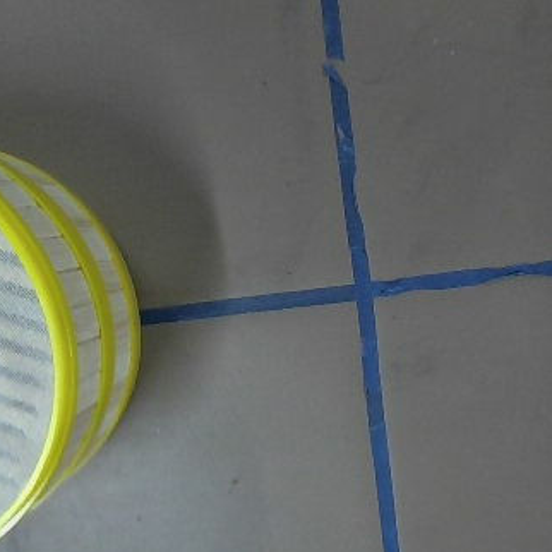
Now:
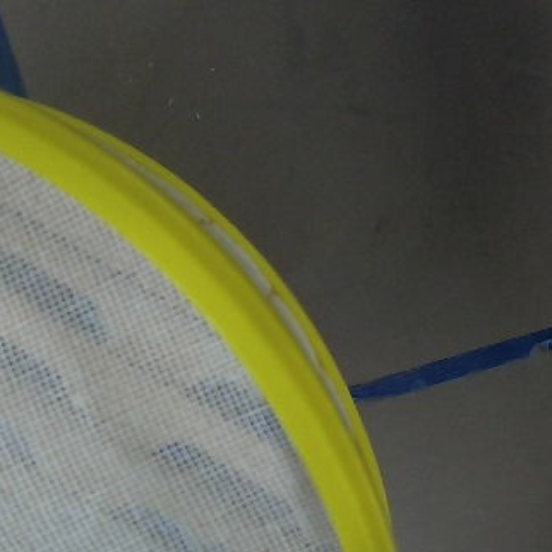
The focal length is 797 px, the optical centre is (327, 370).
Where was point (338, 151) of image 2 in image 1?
[545, 94]
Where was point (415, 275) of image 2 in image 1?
out of view
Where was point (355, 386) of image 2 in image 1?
[523, 265]
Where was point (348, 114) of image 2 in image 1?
out of view
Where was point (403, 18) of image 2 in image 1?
out of view
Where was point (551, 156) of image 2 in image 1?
out of view
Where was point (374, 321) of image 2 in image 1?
[546, 219]
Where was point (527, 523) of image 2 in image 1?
out of view
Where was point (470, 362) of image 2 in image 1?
out of view
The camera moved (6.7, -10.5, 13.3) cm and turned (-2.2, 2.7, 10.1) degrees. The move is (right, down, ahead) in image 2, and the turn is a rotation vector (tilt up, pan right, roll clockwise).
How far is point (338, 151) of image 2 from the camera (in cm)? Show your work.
Match in image 1: (545, 94)
Lens distortion: small
Corrected for the turn = (545, 94) rotated by (2.2, -2.7, -10.1) degrees = (454, 31)
Disparity in y = 31 - 151 = -120 px
Pixels from centre = 31 - 370 = -339 px
Depth = (focal length * move down - pixels from centre * move ahead) / disparity = (797 * (-10.5) - (-339) * 13.3) / (-120) = (-8368.5 - (-4508.7)) / (-120) = -3859.8 / (-120) = 32.2 cm
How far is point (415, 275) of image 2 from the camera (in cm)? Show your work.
Match in image 1: out of view, so can't triangulate
Depth ≈ 33.3 cm
